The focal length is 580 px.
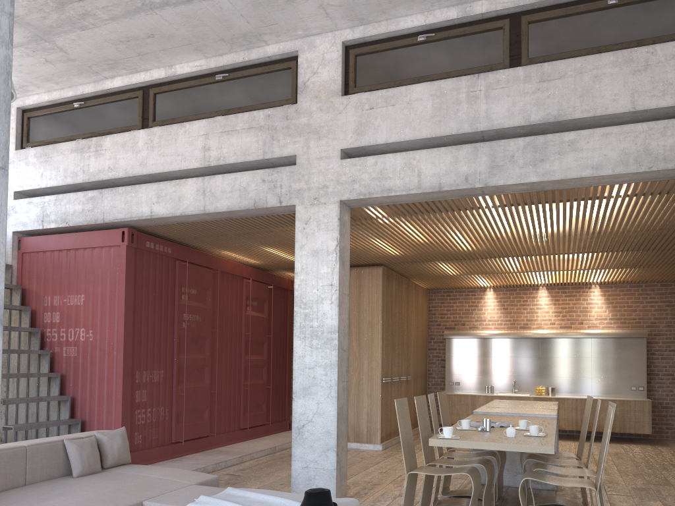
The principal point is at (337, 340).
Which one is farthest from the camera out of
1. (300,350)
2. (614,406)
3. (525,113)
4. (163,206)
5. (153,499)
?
(163,206)

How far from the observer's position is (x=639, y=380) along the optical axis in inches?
463

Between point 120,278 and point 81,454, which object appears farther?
point 120,278

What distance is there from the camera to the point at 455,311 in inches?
534

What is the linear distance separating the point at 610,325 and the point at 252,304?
764cm

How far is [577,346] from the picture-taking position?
12.2m

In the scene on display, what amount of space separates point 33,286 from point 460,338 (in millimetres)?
8688

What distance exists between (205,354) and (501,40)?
587cm

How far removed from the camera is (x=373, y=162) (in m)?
6.08

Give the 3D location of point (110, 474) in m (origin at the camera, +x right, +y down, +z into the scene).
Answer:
(-2.05, 1.22, 5.23)

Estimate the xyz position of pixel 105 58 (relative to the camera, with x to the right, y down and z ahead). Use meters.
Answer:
(-2.80, -3.38, 6.96)

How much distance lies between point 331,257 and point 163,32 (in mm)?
3124

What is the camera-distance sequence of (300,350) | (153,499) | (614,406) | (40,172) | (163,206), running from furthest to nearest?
(40,172) > (163,206) > (300,350) > (614,406) > (153,499)

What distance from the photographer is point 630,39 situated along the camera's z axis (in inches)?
210

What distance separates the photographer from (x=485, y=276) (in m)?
11.5

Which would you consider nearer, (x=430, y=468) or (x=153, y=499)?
(x=153, y=499)

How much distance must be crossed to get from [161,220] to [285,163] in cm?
175

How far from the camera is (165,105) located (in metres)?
7.23

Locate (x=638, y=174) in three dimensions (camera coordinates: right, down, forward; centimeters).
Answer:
(273, -150, 525)

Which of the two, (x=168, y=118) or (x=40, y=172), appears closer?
(x=168, y=118)

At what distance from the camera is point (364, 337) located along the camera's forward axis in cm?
1017

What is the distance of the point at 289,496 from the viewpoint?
175 inches

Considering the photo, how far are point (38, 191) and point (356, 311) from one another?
5235 mm
